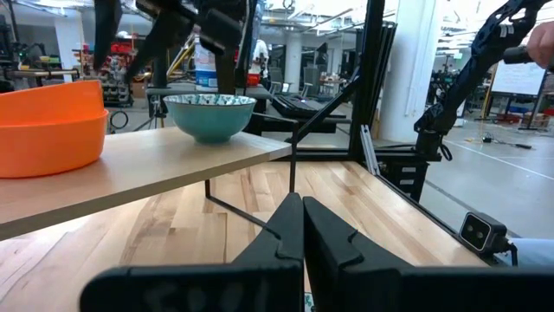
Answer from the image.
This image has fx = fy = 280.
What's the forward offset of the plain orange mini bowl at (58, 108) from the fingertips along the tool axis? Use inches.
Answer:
Ignoring sideways offset, the plain orange mini bowl at (58, 108) is ahead of the fingertips along the gripper's axis by 6.4 in.
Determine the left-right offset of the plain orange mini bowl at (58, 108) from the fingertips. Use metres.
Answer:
The off-center distance of the plain orange mini bowl at (58, 108) from the gripper centerline is 0.217 m left.
